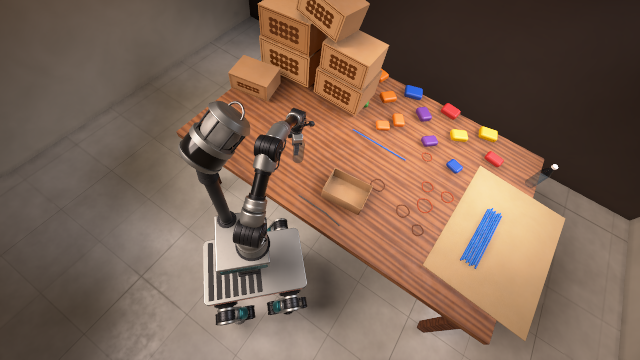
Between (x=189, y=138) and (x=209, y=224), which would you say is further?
(x=209, y=224)

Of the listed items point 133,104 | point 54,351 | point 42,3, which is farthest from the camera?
point 133,104

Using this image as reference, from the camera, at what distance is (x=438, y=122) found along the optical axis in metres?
2.249

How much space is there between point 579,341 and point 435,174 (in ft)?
5.916

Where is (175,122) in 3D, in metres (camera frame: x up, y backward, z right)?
(0.561, -2.873, -1.410)

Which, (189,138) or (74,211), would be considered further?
(74,211)

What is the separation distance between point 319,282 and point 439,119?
1.563m

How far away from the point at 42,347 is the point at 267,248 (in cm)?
179.7

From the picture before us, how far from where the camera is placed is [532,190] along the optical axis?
2.029m

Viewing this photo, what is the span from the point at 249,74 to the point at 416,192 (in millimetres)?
1405

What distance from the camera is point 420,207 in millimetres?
1863

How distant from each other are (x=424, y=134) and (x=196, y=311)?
2081 millimetres

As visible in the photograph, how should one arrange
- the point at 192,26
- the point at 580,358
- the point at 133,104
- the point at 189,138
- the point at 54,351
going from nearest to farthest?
the point at 189,138 → the point at 54,351 → the point at 580,358 → the point at 133,104 → the point at 192,26

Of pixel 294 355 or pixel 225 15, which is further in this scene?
pixel 225 15

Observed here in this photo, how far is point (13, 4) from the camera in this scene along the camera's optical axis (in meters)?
1.919

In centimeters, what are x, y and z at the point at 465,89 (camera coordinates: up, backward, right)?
(89.3, -290.5, 143.6)

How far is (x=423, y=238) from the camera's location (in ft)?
5.776

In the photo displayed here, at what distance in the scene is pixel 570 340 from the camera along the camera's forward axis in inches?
89.78

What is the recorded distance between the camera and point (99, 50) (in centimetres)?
251.3

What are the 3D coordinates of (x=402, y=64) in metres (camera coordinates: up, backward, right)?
(1.216, -3.099, 0.868)

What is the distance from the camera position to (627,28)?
1977mm

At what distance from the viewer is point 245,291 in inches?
62.18

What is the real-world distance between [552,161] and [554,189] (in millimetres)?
299
